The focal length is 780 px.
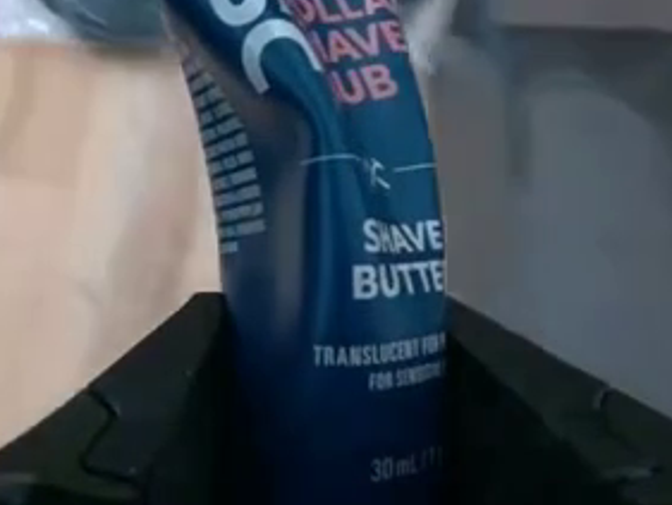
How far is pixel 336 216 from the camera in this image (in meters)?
0.082

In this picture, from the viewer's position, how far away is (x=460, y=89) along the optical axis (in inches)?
11.59

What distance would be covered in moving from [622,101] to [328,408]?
0.259m

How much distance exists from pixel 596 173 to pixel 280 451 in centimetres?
24.2

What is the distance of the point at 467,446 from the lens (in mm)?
86

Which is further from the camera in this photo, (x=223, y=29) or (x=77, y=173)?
(x=77, y=173)

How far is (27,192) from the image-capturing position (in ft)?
0.844

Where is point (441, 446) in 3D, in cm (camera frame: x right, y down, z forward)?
(1.1, 2.1, 9.1)

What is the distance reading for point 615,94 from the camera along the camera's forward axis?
30.6 centimetres

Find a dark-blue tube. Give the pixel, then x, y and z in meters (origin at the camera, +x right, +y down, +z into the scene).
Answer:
[314, 211], at (-0.003, -0.004, 0.082)

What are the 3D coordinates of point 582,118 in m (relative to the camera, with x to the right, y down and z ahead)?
(0.091, -0.051, 0.302)

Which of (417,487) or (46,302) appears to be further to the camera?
(46,302)

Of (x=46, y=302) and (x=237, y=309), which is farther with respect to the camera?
(x=46, y=302)

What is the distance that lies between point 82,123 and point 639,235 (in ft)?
0.671

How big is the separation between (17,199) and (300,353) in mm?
205

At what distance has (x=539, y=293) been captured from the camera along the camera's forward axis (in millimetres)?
284

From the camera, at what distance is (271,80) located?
82mm

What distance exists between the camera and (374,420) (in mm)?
83
